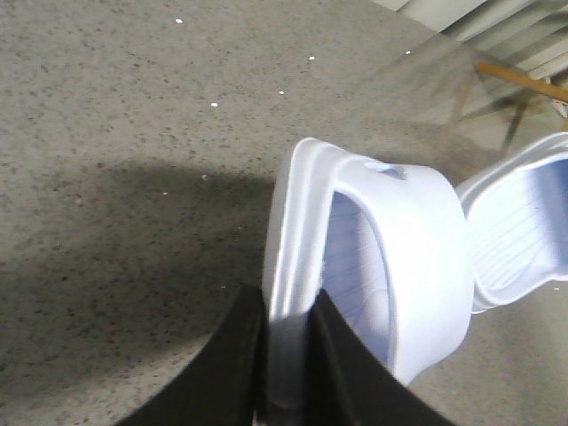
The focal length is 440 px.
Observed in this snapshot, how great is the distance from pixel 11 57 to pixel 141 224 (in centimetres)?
11.1

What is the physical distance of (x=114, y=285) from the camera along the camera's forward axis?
230mm

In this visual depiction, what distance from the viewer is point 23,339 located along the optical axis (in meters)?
0.19

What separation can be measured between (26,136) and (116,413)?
14.4cm

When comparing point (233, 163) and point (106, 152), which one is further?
point (233, 163)

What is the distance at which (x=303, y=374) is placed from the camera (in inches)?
3.90

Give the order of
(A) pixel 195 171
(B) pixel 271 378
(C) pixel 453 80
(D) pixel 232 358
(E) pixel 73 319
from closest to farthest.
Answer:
(D) pixel 232 358 → (B) pixel 271 378 → (E) pixel 73 319 → (A) pixel 195 171 → (C) pixel 453 80

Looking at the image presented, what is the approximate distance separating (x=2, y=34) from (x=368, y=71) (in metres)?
0.41

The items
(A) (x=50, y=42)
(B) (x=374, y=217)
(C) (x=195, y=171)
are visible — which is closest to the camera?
(B) (x=374, y=217)

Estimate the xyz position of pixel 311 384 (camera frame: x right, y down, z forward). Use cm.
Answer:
(0.6, 4.1, 9.6)

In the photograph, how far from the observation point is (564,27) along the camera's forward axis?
1.03 m

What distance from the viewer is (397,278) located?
5.66 inches

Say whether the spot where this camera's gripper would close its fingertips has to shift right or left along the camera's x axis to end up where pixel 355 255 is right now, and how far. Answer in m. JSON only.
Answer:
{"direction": "right", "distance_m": 0.027}

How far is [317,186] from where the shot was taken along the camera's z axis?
5.00 inches

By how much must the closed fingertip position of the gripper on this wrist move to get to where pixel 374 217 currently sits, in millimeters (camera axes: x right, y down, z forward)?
(30, -26, 26)

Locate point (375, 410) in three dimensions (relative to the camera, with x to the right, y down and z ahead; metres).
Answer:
(0.013, 0.032, 0.065)

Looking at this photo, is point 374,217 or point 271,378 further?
point 374,217

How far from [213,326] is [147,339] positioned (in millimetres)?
43

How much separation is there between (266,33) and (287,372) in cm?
37.0

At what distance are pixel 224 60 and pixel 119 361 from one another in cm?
23.8

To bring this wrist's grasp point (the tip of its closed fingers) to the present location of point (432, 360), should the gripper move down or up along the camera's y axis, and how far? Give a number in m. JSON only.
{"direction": "down", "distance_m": 0.028}

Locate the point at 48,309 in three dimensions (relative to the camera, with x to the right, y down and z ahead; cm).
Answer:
(-11.0, 5.3, 20.5)

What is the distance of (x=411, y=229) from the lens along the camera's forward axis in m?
0.15

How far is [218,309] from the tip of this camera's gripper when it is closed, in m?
0.16

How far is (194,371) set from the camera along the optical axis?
0.07 meters

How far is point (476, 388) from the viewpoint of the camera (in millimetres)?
465

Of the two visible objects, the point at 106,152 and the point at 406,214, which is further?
the point at 106,152
